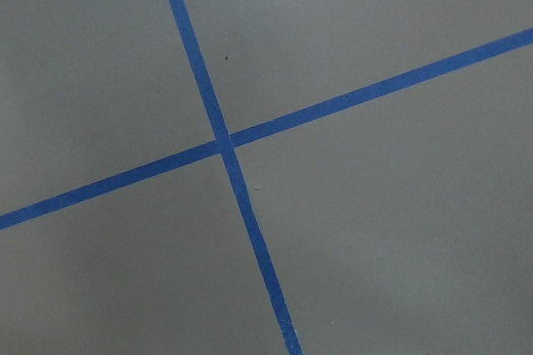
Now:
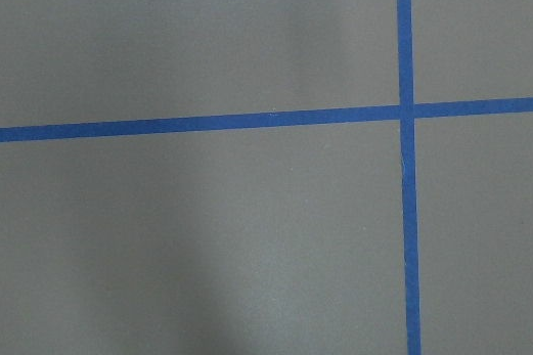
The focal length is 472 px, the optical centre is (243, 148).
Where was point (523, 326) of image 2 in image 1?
out of view
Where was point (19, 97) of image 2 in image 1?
[384, 49]
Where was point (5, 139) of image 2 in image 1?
[380, 93]
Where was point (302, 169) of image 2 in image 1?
out of view
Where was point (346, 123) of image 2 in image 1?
out of view
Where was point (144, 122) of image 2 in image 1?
[512, 37]
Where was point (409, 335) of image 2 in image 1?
out of view
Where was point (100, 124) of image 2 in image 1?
[469, 52]
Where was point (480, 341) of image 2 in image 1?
out of view
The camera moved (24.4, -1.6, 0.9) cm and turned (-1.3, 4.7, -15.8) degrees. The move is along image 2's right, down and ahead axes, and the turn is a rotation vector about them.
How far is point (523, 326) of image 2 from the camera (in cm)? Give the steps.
Same point in image 1: out of view, so can't triangulate
Depth by eye ≈ 34.7 cm
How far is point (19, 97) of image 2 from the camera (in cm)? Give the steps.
Same point in image 1: (384, 49)
Lens distortion: small
With the camera's turn undone = (384, 49) rotated by (1.3, -4.7, 15.8) degrees = (366, 76)
Parallax in x = 366 - 19 = 347 px
Pixels from centre = 366 - 243 = 123 px
Depth = (focal length * move right - pixels from centre * move ahead) / parallax = (472 * 24.4 - 123 * 0.9) / 347 = (11516.8 - 110.7) / 347 = 11406.1 / 347 = 32.9 cm
